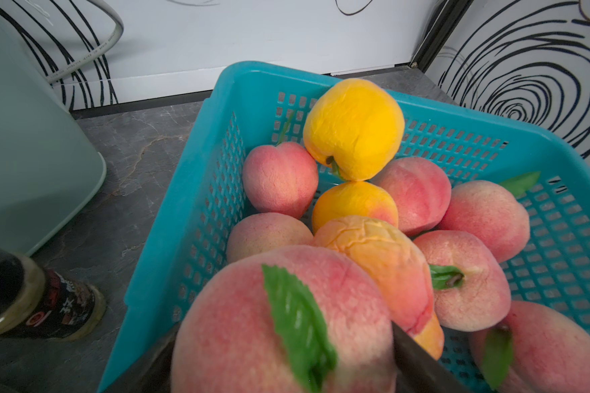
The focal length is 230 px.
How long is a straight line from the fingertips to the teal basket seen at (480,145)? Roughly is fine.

0.28 meters

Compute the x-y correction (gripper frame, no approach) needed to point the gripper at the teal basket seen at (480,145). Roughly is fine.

0.22 meters to the right and 0.03 meters up

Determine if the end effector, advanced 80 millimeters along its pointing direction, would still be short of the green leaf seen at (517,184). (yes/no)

yes

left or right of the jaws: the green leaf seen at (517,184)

right

